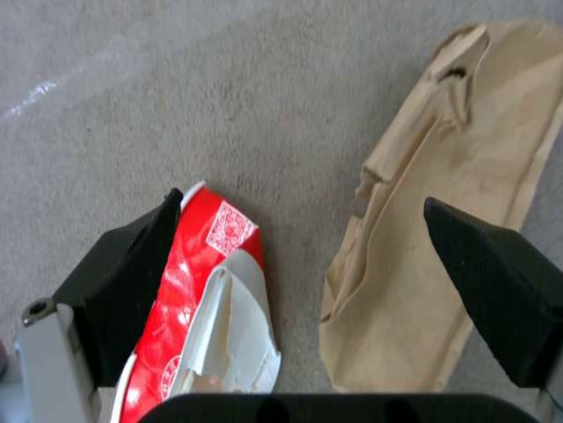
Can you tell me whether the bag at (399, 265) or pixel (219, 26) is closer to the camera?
the bag at (399, 265)
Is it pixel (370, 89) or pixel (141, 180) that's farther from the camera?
pixel (141, 180)
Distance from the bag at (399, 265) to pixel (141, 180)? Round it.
9 inches
